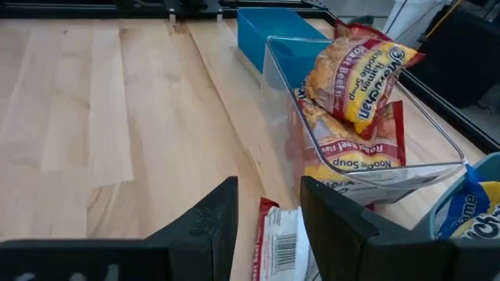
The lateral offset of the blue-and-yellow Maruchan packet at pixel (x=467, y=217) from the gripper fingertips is one hundred fifty-eight millimetres to the right.
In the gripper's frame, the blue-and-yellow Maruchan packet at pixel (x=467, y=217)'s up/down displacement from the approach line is sixty-seven millimetres down.
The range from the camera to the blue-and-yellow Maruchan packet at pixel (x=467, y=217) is one hundred ninety-four millimetres.
